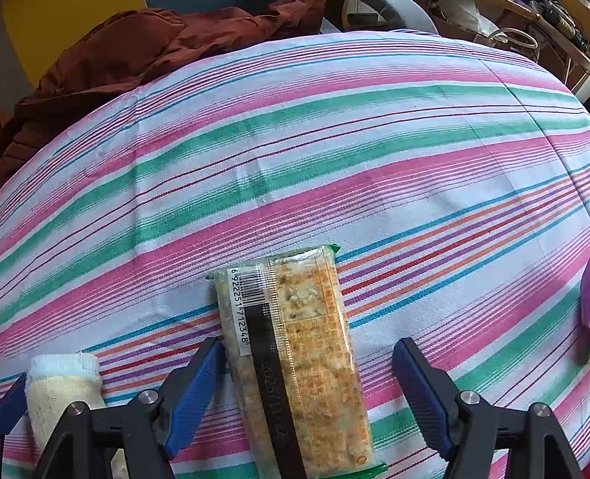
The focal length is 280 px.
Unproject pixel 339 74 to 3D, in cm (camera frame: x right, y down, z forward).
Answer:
(3.2, -12.5, 17.9)

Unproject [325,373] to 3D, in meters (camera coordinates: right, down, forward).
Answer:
(0.011, 0.050, 0.094)

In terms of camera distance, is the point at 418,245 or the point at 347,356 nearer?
the point at 347,356

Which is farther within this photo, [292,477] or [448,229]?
[448,229]

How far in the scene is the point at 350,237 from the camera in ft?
0.434

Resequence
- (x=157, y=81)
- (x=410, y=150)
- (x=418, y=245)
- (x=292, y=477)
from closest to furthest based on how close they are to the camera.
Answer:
(x=292, y=477), (x=418, y=245), (x=410, y=150), (x=157, y=81)

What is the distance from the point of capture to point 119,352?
0.117m

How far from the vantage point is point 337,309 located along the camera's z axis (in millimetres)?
103

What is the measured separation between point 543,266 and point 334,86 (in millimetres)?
186

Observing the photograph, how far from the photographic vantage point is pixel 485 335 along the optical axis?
0.110 metres

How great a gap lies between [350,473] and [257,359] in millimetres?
62

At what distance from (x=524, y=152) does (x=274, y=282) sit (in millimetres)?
211

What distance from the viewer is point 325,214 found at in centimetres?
13.7

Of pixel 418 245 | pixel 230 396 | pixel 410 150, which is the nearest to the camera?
pixel 230 396

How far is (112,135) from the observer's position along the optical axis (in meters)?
0.172

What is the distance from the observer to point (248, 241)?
0.441ft

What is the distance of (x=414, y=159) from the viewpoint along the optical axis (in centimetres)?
14.8

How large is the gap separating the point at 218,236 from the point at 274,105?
0.314 ft

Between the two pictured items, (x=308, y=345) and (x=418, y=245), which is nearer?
(x=308, y=345)

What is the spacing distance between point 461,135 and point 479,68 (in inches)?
5.18

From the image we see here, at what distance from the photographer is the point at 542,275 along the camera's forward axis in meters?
0.118

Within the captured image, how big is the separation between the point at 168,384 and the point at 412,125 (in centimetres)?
19.0

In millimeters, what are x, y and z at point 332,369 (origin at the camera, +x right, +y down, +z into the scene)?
(14, 48, 94)
